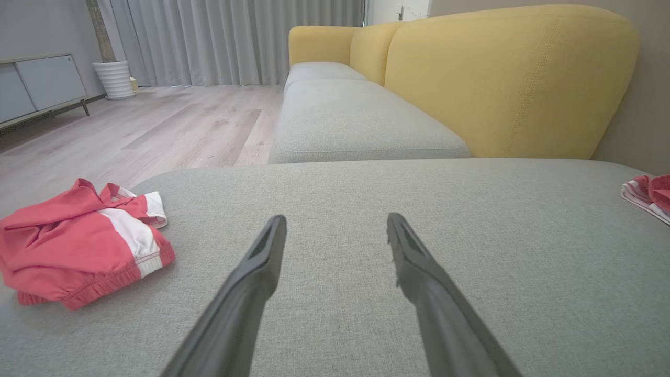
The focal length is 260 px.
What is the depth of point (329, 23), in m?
3.259
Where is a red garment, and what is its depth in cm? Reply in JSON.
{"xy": [82, 244], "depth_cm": 23.4}
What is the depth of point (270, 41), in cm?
329.1
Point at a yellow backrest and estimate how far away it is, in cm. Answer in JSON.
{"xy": [515, 72], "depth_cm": 60.4}
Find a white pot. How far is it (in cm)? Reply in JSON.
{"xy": [112, 71], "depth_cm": 257.2}
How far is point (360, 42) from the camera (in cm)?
210.2
